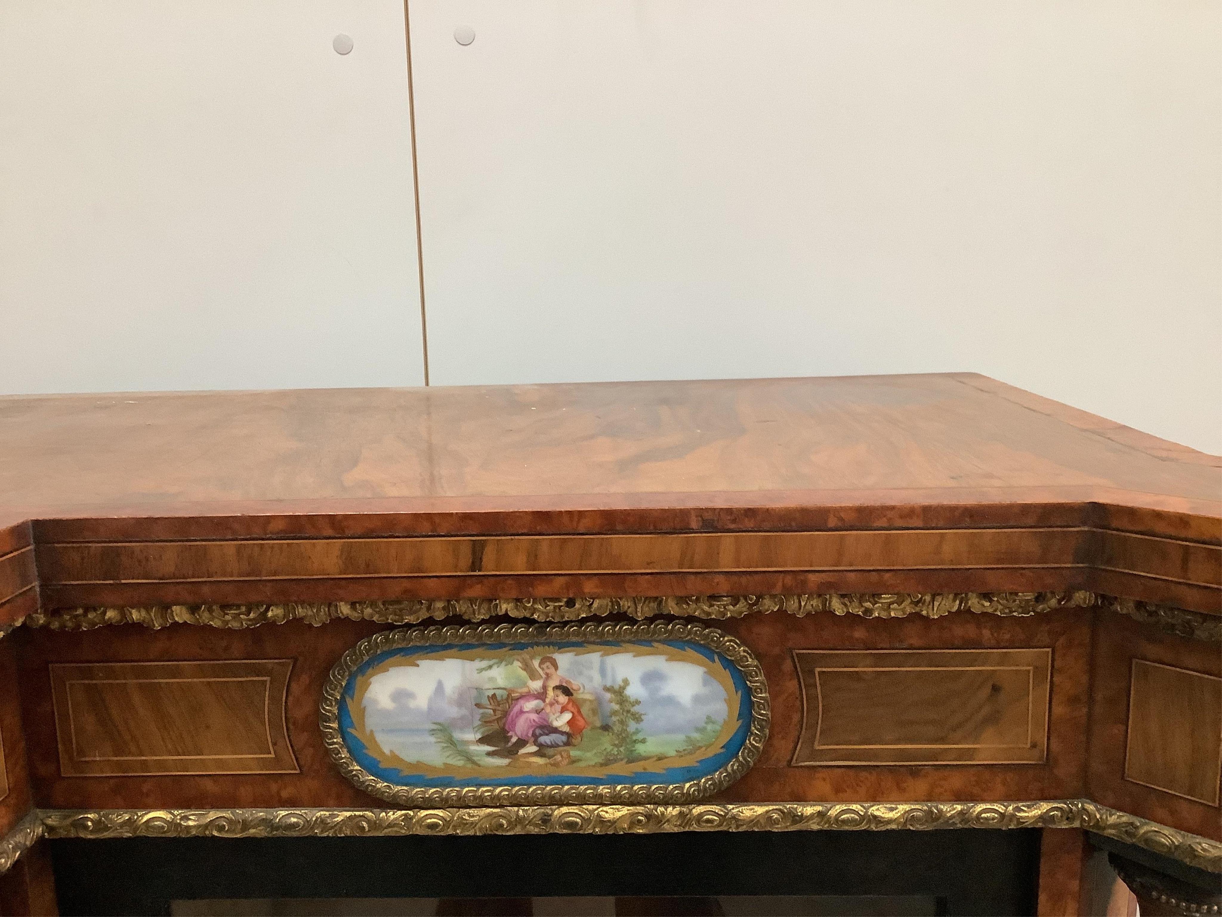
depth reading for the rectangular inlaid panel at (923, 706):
0.656 meters
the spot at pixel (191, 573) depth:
0.628 meters
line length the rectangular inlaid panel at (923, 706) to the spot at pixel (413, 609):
0.264 meters
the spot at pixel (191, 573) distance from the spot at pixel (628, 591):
0.214 meters
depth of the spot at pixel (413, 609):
0.638 meters
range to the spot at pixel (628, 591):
0.627 meters
